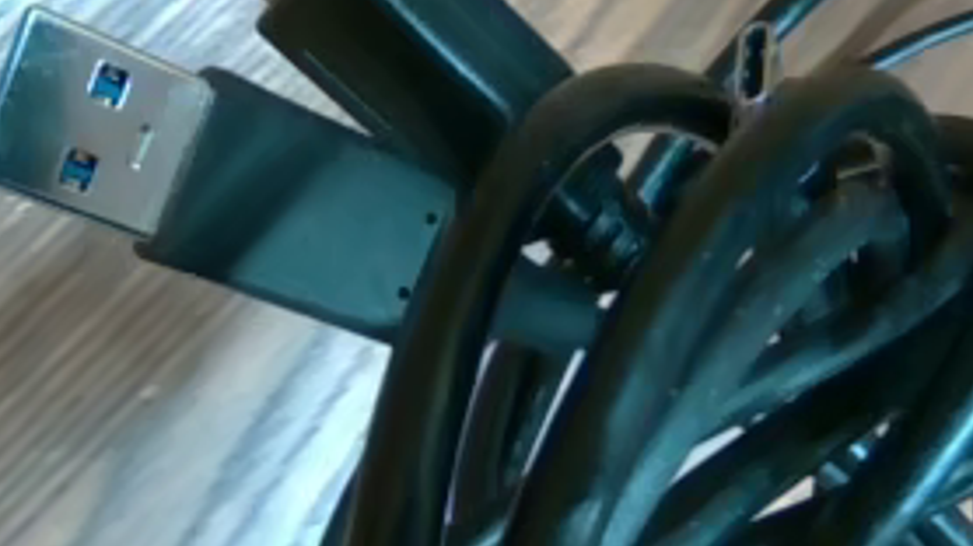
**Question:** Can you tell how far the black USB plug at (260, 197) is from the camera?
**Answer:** 3.2 in.

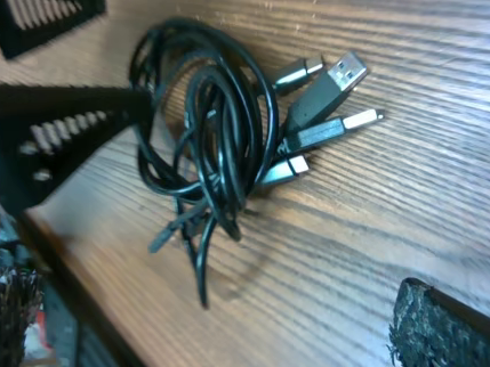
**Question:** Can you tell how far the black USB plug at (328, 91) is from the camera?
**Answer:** 6.3 in.

